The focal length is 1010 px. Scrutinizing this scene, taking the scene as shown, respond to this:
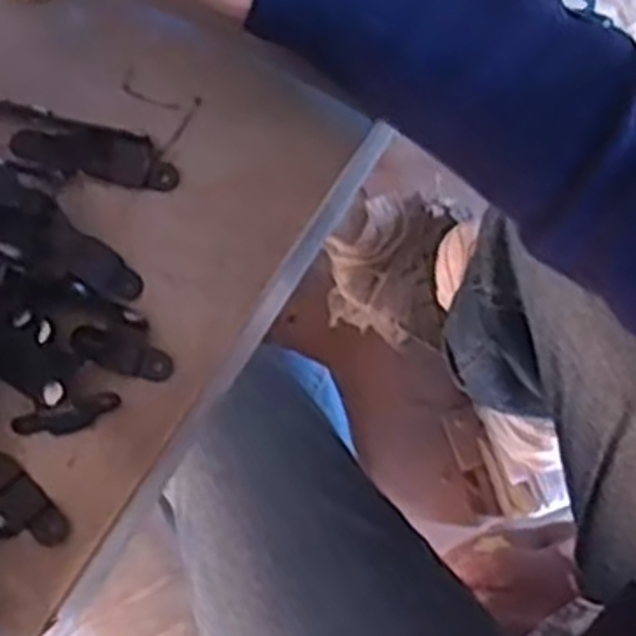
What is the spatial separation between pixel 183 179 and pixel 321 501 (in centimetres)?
30.0

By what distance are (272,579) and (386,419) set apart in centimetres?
58.7

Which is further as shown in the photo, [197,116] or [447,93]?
[197,116]

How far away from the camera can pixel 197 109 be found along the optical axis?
0.360 m

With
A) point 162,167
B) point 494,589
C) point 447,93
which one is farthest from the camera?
point 494,589

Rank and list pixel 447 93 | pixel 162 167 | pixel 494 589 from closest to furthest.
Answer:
pixel 447 93 < pixel 162 167 < pixel 494 589

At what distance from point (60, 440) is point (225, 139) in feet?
0.381

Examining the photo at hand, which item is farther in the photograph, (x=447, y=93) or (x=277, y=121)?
(x=277, y=121)

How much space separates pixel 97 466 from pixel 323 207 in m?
0.113

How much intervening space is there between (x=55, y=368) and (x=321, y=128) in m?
0.122

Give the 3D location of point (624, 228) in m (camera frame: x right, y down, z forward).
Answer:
(0.097, -0.028, 0.316)

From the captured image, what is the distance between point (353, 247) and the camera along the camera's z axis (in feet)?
3.468

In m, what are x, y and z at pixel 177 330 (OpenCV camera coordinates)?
(-0.046, 0.004, 0.339)

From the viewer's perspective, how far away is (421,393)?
44.93 inches

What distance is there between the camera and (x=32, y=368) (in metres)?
0.314

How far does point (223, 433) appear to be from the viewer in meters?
0.627

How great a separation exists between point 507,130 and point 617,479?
0.986 feet

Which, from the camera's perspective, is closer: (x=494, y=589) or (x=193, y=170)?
(x=193, y=170)

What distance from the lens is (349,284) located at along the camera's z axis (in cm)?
105.7

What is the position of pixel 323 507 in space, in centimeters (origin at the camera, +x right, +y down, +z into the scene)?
(0.3, 11.0, 60.3)

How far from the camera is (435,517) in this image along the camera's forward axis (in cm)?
113.8

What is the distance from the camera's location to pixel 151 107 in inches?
14.23

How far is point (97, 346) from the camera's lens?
337mm
